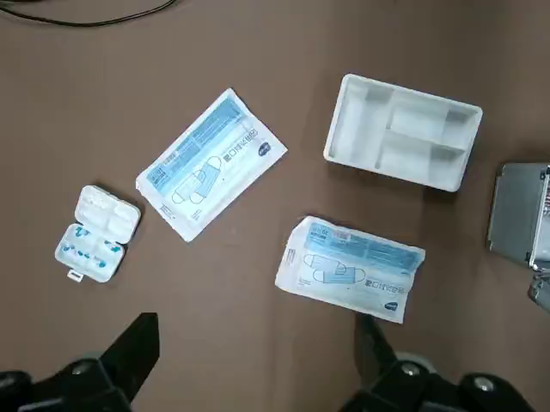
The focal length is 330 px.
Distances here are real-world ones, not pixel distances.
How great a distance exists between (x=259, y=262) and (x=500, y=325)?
46.5 cm

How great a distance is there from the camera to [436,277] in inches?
23.88

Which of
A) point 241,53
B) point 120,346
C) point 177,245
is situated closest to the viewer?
point 120,346

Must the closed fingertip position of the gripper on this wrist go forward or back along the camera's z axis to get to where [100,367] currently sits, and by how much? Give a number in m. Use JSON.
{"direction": "back", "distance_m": 0.058}

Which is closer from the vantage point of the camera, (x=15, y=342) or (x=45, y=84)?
(x=45, y=84)

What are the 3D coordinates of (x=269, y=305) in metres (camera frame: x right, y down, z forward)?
(-0.013, 0.176, 0.621)

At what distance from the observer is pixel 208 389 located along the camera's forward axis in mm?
644

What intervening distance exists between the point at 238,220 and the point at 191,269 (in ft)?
0.42

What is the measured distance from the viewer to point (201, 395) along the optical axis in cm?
64.7

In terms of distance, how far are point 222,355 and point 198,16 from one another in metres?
0.61

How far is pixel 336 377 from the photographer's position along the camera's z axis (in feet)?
2.08

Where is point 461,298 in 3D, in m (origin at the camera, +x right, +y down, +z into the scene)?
(0.342, 0.162, 0.610)

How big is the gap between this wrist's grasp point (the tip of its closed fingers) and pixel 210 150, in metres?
0.47

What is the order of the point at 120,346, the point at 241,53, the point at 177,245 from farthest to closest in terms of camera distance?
1. the point at 177,245
2. the point at 241,53
3. the point at 120,346

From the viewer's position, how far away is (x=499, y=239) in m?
0.55

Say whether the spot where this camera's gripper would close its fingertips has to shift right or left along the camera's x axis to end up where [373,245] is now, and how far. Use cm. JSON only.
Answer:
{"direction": "right", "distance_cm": 18.0}

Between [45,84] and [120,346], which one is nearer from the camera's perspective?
[120,346]

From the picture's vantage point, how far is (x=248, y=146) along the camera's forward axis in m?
0.58

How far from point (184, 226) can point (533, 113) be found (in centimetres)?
64.1

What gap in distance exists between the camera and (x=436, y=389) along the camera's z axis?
92mm

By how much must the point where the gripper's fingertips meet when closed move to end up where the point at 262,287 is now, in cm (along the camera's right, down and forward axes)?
(-1.8, 9.2, 46.1)

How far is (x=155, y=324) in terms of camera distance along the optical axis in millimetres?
143

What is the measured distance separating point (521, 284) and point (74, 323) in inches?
33.13

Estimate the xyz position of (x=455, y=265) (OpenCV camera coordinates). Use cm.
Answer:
(32.5, 10.0, 60.3)

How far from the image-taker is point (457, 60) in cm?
56.2

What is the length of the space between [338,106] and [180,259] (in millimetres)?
390

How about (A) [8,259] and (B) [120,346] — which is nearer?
(B) [120,346]
